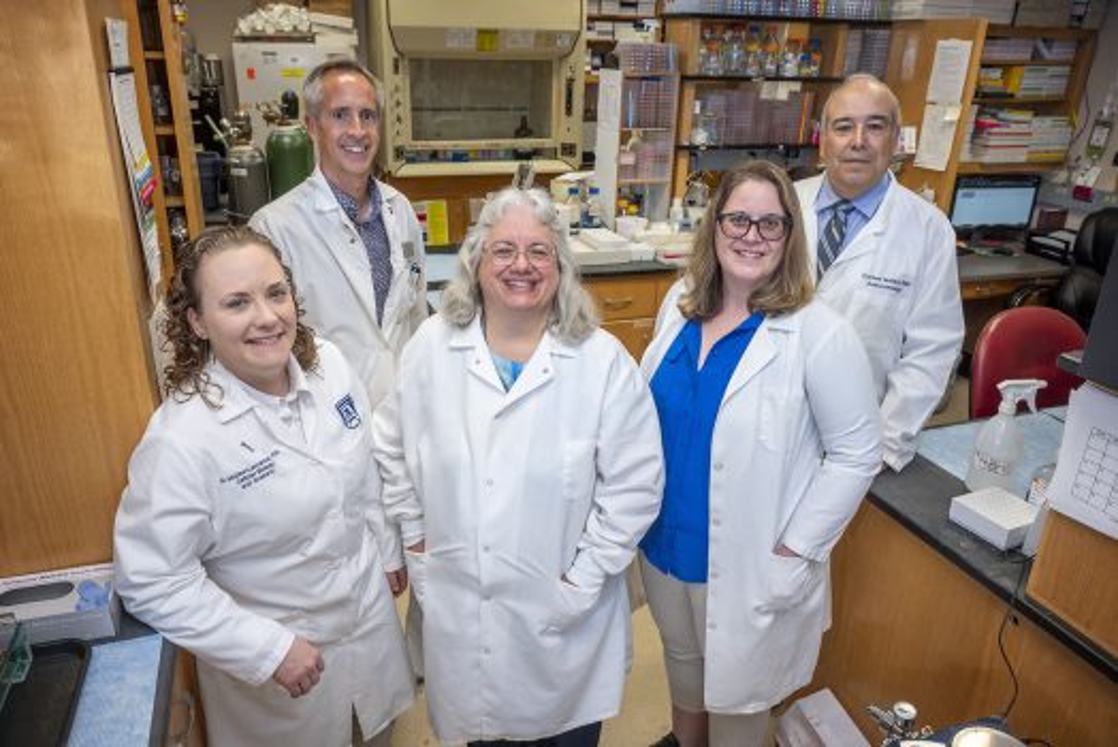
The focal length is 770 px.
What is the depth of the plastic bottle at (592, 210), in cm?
389.1
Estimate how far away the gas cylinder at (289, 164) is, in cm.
359.4
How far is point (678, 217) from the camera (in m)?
3.790
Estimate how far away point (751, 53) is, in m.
3.646
